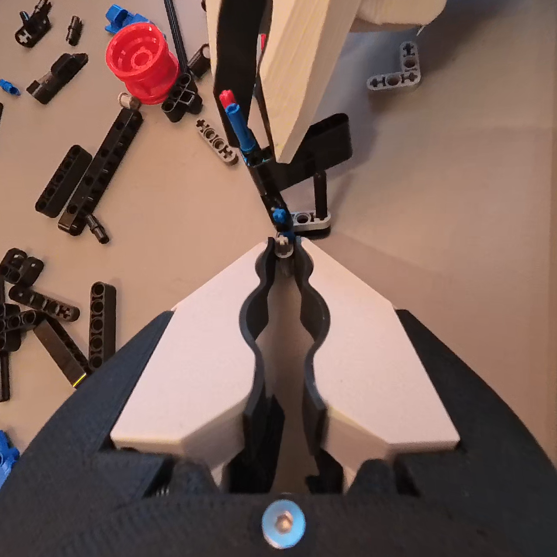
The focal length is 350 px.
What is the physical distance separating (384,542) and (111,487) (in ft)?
0.140

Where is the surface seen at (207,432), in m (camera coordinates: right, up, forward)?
(-0.013, -0.029, 0.066)

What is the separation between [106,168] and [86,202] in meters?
0.020

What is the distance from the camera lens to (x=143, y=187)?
0.178m

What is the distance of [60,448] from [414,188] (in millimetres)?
146

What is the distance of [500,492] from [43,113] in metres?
0.257

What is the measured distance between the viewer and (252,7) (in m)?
0.119

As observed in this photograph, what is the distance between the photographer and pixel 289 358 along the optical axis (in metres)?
0.144

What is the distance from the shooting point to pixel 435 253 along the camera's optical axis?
14.1 cm

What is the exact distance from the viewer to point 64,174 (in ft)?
0.590

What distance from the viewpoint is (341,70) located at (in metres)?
0.169

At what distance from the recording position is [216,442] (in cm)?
6.7

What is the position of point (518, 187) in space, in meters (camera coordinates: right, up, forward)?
(0.097, 0.037, 0.140)

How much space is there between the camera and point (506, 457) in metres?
0.060

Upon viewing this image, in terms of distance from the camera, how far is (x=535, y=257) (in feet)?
0.436

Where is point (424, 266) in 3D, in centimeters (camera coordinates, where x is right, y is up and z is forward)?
(5.9, 0.5, 14.1)

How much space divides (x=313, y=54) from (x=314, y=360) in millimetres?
80
